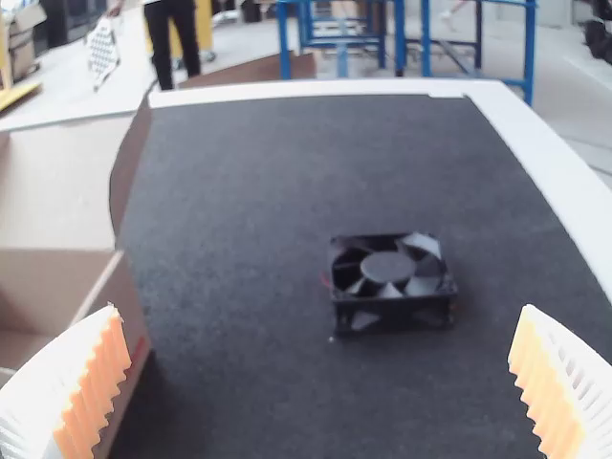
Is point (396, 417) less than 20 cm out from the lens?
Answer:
No.
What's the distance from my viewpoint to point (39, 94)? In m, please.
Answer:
Maybe 4.252 m.
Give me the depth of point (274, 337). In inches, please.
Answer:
Estimated at 15.3 in.
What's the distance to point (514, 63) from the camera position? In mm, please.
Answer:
The camera is 4036 mm from point (514, 63).
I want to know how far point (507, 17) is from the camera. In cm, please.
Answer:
I'd say 579.1 cm.
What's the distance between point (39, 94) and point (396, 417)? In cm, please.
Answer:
Estimated: 501.3 cm.
